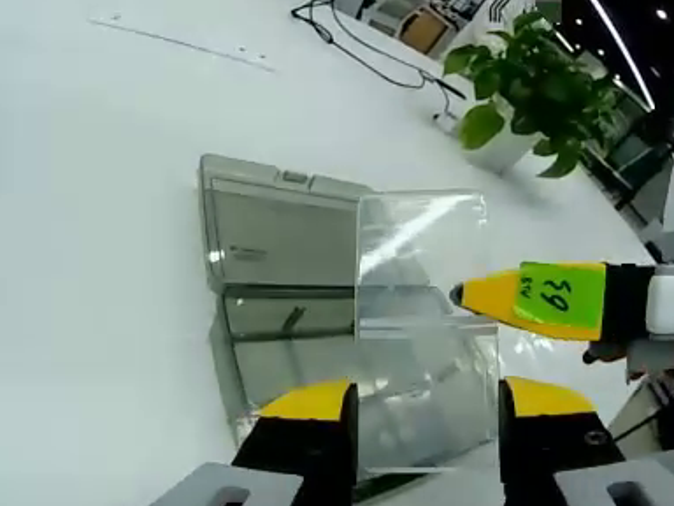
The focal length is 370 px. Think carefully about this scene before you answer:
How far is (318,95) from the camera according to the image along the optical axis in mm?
482

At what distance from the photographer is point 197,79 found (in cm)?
36.0

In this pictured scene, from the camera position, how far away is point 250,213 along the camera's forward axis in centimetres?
25.0

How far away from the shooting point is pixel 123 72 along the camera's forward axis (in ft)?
0.990

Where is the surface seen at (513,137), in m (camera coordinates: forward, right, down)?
(0.594, 0.315, -0.209)

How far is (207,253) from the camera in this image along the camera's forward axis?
20.7 cm

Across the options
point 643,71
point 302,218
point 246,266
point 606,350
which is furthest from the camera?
point 643,71

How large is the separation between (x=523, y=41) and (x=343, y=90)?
352mm

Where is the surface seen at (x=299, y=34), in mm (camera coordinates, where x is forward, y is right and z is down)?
(620, -92, -408)

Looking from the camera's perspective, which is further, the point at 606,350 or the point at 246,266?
the point at 246,266

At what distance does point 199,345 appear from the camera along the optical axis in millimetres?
200

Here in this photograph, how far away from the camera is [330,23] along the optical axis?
0.783 meters

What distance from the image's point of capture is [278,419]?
0.094 meters

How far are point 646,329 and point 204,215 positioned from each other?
234 mm

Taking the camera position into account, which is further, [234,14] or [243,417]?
[234,14]

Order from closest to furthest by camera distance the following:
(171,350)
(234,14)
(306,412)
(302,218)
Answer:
(306,412)
(171,350)
(302,218)
(234,14)

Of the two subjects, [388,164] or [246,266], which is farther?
[388,164]

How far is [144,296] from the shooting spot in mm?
200

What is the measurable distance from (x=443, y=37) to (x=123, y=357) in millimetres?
4642

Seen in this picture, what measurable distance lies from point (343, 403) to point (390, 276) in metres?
0.054

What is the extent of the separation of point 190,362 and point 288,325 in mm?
68

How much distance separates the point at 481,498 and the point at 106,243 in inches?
11.74

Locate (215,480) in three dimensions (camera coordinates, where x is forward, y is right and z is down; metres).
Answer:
(0.067, -0.029, 0.049)
